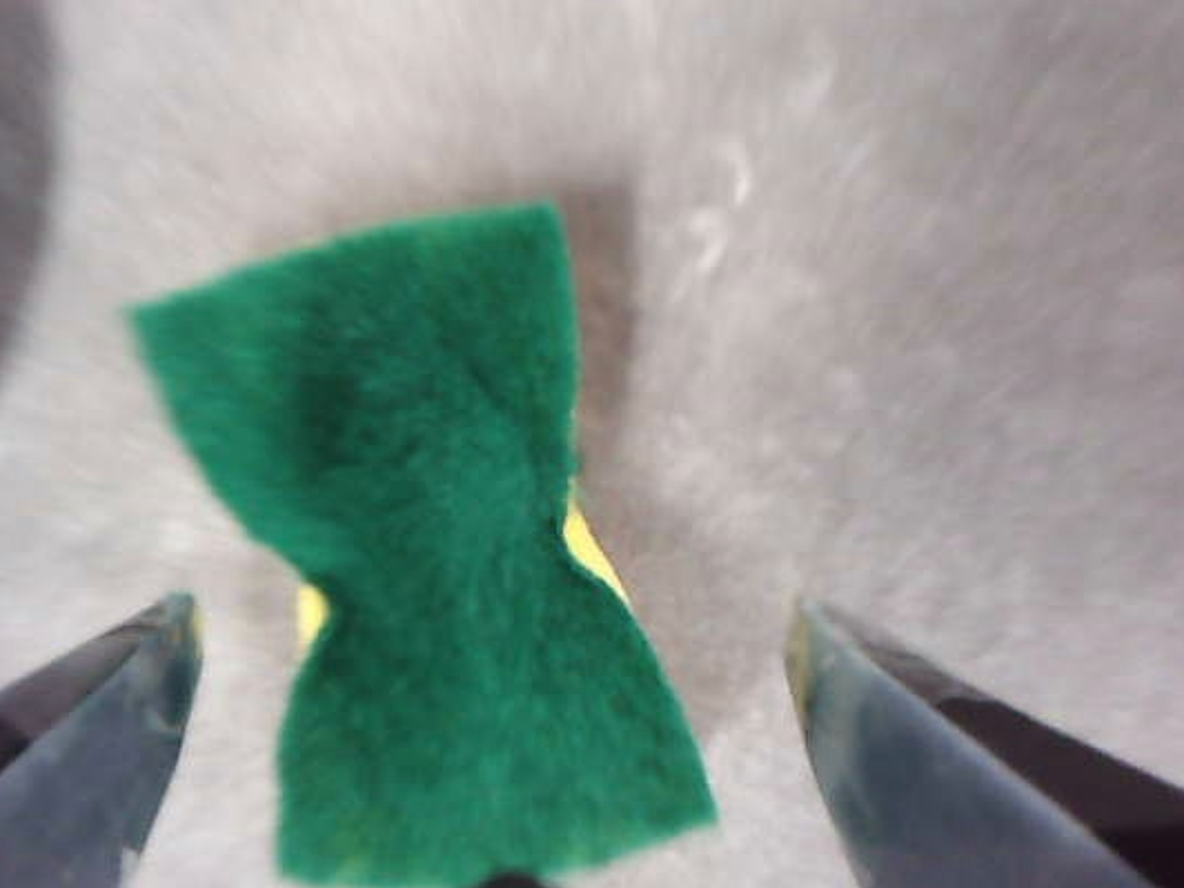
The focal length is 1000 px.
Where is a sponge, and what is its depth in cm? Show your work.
Pixel: (437, 564)
Edge pixels: (337, 240), (507, 868)
Span in pixels = √((507 - 337)² + (868 - 240)²) = 651 px
Real span ≈ 9.7 cm
Distance from the camera = focal length × real span / span in pixels = 1000 × 9.7 / 651 = 14.9 cm
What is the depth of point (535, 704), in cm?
14.9
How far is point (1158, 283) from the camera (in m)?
0.17
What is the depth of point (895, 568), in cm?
17.9
